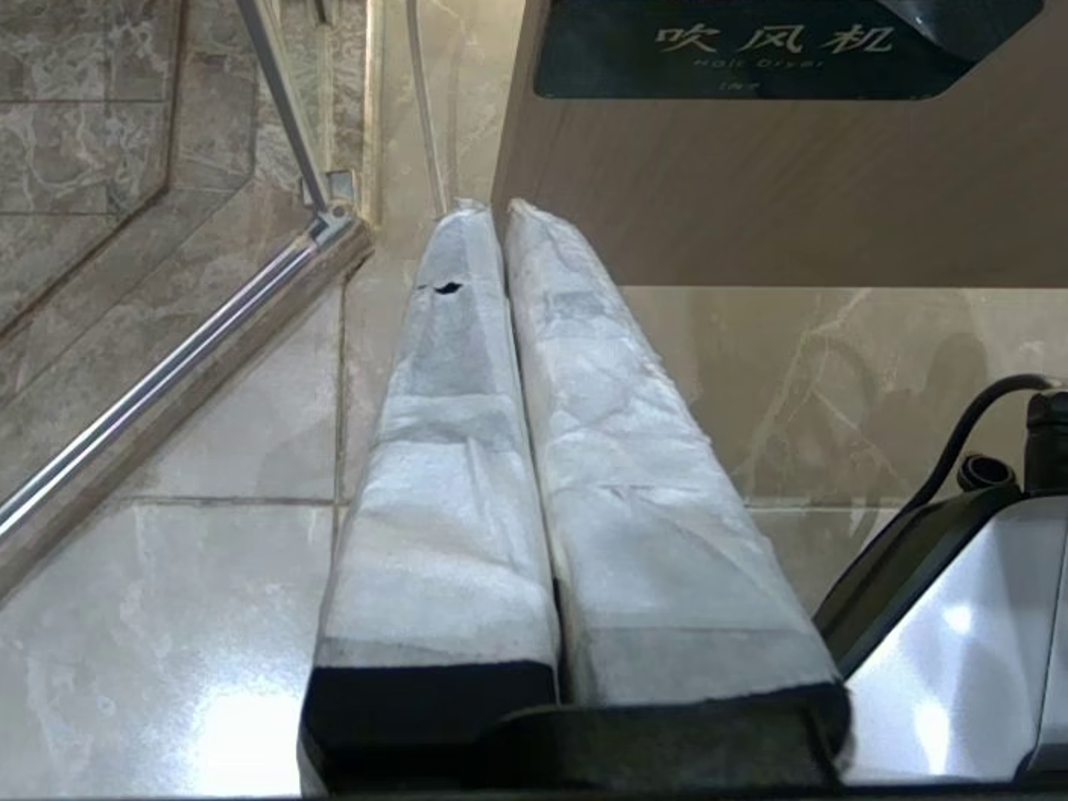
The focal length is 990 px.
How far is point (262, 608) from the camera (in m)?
0.557
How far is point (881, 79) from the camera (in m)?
0.219
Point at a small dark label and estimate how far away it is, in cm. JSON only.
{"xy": [784, 43], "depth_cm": 20.3}
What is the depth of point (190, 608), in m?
0.556
